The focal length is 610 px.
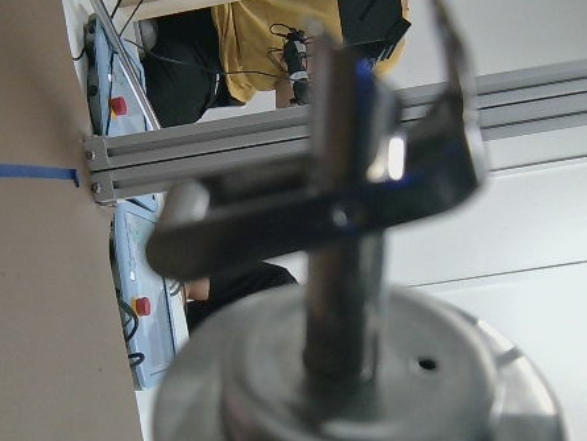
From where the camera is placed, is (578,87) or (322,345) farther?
(578,87)

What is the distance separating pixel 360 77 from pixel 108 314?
549 mm

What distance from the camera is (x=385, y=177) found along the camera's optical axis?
0.119 m

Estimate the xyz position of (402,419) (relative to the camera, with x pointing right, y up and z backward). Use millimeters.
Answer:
(22, -41, -123)

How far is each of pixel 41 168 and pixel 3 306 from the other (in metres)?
0.142

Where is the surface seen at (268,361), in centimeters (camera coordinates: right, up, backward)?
(-0.6, -3.2, -13.8)

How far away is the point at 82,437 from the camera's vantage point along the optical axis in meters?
0.504

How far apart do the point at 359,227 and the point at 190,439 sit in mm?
59

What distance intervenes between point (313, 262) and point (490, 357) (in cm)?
4.8

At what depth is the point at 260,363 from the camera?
0.137 meters

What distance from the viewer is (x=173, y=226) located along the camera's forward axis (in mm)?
129

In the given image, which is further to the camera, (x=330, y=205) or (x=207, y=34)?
(x=207, y=34)

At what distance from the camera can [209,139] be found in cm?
59.6

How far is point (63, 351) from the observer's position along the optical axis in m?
0.498

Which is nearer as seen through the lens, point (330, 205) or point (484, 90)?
point (330, 205)

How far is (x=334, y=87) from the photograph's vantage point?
0.374 feet

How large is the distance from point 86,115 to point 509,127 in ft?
1.387

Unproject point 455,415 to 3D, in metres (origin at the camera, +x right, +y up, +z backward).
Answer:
(0.033, -0.040, -0.124)

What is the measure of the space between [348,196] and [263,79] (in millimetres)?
1580

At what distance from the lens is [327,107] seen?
0.116 metres

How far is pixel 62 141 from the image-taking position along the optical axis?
0.566 meters

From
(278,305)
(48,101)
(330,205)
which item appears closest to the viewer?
(330,205)

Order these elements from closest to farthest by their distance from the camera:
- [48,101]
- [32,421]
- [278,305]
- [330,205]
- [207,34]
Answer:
[330,205]
[278,305]
[32,421]
[48,101]
[207,34]
